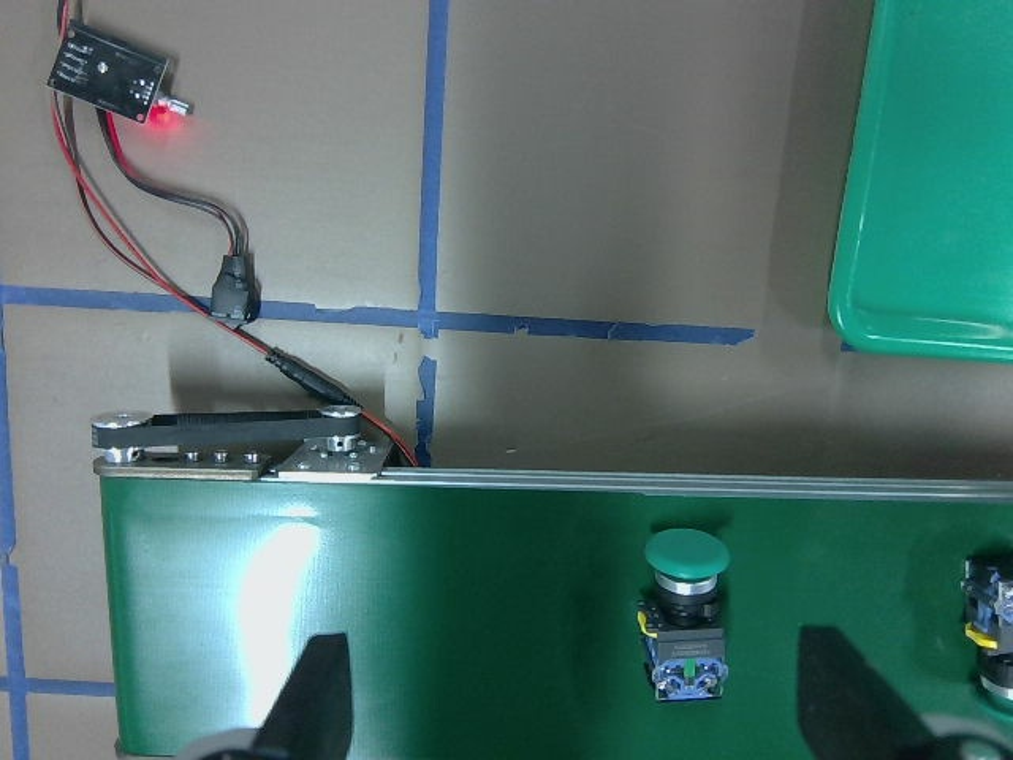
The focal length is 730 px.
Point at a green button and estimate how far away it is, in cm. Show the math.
Location: (681, 553)
Opposite edges: (646, 554), (728, 554)
Apparent span = 728 − 646 = 82 px
True span ≈ 3.9 cm
Depth = focal length × true span ÷ apparent span = 730 × 3.9 ÷ 82 = 34.7 cm
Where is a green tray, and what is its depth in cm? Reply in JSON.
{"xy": [923, 262], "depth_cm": 41.3}
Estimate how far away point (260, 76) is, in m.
0.386
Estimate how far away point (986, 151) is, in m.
0.403
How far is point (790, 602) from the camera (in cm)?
36.5
